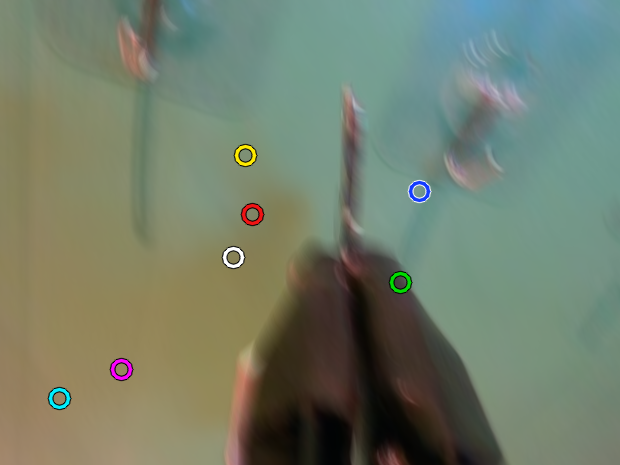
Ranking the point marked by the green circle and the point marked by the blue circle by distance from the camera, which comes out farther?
The point marked by the blue circle.
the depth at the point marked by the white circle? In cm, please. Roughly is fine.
14 cm.
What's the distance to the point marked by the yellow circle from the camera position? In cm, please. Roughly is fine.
12 cm.
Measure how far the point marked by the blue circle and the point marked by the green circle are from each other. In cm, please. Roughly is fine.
6 cm.
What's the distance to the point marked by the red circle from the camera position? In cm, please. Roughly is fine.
13 cm.
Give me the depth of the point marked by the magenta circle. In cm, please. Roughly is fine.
17 cm.
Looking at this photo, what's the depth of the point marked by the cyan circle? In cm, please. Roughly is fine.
18 cm.
